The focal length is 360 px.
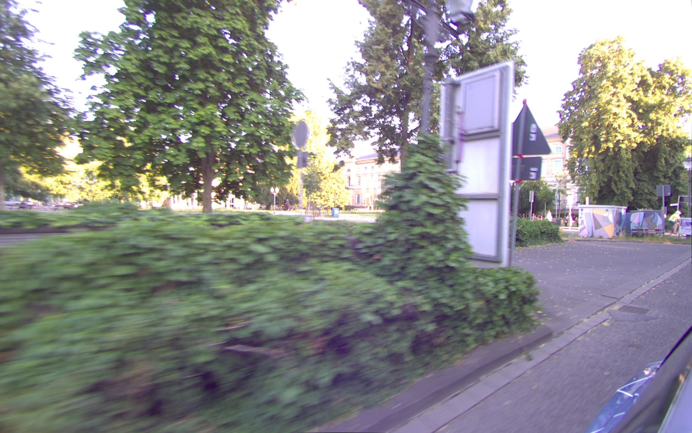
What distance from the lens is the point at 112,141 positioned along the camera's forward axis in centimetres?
1413

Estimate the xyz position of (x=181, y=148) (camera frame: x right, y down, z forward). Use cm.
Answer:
(-624, -239, 1391)

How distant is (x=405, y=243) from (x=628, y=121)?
45235 mm

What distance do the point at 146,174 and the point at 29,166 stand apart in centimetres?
384

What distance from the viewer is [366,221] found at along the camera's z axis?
391 cm

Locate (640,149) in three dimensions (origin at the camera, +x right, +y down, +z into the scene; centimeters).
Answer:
(3330, -669, 3979)

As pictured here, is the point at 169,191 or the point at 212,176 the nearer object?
the point at 212,176

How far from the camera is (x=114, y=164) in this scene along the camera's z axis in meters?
14.6

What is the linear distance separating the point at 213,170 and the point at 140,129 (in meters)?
3.23

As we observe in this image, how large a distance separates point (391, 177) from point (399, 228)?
58 centimetres

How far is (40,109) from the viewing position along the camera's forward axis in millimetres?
11929

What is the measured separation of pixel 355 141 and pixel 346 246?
39.9 ft

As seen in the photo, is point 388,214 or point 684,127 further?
point 684,127

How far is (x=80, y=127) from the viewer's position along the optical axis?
13632mm

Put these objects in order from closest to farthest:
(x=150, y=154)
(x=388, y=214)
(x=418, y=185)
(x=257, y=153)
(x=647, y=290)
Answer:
(x=418, y=185), (x=388, y=214), (x=647, y=290), (x=150, y=154), (x=257, y=153)

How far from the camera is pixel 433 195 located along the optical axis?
3.47 meters

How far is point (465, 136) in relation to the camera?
4403 mm

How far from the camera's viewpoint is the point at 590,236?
18.4m

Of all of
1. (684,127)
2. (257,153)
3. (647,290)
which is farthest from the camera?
(684,127)

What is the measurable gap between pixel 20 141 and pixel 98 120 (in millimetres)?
2474

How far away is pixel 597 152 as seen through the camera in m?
40.9

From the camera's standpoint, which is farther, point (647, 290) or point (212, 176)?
point (212, 176)

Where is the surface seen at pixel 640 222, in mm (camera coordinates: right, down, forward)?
(16843, 566, 20165)
